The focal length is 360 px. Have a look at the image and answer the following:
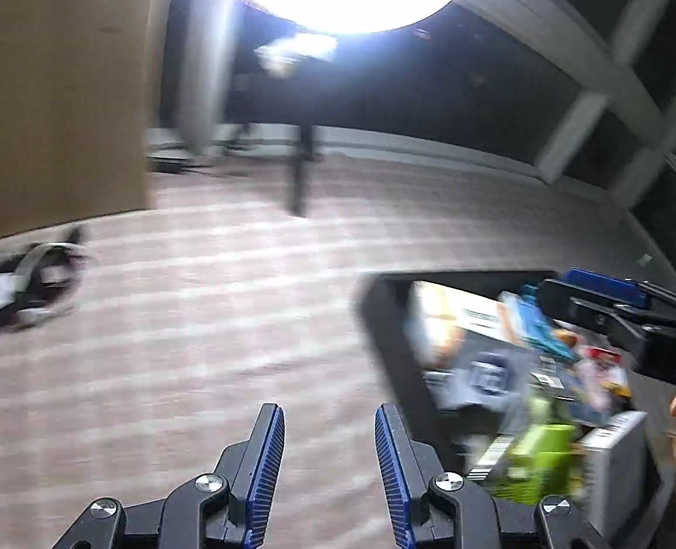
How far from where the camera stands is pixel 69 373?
0.222 m

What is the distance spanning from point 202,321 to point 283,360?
0.259 ft

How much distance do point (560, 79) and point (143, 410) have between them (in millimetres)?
988

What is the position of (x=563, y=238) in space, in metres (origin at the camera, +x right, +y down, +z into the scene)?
(0.496, -0.094, 0.681)

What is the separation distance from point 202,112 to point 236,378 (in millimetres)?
342

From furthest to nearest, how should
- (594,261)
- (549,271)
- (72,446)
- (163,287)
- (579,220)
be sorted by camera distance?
1. (579,220)
2. (594,261)
3. (549,271)
4. (163,287)
5. (72,446)

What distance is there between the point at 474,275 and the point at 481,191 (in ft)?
1.133

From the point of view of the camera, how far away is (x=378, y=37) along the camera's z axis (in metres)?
0.480

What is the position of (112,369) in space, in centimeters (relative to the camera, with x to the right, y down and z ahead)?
(-18.0, 7.0, 23.9)

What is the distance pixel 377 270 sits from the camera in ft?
1.331

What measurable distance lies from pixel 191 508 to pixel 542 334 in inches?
15.40

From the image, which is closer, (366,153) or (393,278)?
(393,278)

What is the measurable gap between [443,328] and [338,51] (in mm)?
440

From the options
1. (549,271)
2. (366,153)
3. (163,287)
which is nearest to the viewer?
(163,287)

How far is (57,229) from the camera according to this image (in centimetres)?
30.8

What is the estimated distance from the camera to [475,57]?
556mm

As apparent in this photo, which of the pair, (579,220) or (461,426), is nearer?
(461,426)

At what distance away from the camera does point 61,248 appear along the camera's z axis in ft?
0.923

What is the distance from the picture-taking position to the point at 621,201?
3.924 ft

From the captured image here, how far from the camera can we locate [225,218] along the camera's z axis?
1.279 ft

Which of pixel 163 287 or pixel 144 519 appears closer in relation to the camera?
pixel 144 519

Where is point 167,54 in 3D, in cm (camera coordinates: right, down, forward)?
(-21.6, -29.5, 36.9)

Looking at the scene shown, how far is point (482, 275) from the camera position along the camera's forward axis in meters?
0.390
